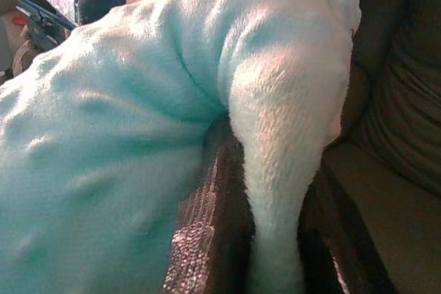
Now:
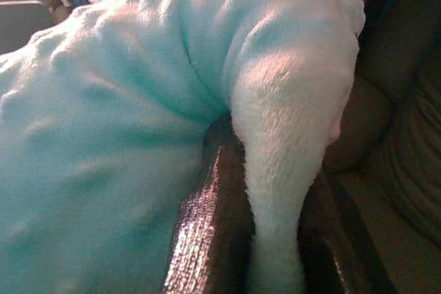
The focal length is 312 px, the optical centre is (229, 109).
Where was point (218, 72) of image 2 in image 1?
moved
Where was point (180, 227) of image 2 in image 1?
on the gripper
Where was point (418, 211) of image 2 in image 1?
[412, 165]
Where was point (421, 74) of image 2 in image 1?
[395, 47]
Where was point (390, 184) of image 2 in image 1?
[383, 146]
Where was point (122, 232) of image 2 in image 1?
moved
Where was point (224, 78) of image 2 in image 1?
moved
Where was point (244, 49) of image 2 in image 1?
moved
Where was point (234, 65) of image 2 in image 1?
moved
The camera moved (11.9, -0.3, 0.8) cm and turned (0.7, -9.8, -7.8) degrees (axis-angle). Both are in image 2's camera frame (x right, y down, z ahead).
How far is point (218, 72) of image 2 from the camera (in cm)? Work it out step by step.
In image 1: it moved, so can't triangulate
Depth by eye: about 9.3 cm
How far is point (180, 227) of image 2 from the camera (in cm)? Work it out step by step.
In image 1: it moves with the camera, so can't triangulate
Depth by eye: about 6.1 cm
